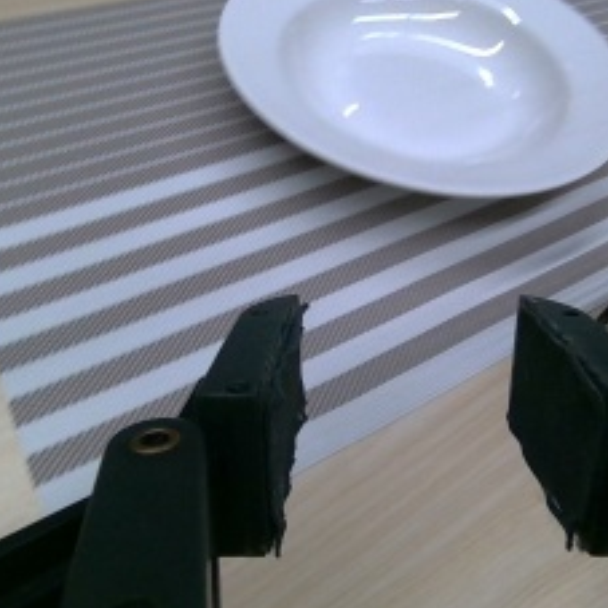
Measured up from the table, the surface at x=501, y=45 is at 0.02 m.
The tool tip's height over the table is 0.10 m.
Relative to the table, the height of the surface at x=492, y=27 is 0.02 m.
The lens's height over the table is 0.20 m.
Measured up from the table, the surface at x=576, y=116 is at 0.03 m.
